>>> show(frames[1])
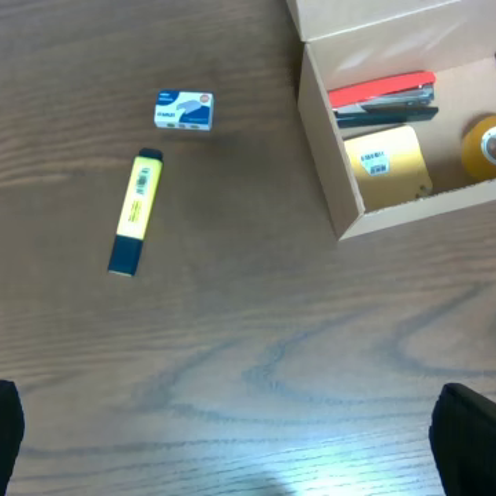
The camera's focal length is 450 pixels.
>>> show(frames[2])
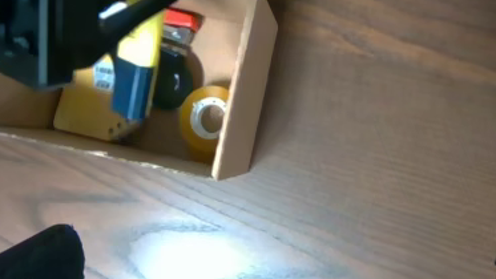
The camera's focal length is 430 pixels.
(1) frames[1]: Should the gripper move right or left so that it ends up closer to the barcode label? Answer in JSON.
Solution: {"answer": "right"}
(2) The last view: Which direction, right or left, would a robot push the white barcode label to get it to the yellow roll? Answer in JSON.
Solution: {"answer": "right"}
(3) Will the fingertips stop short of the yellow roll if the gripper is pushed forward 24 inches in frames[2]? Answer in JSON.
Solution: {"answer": false}
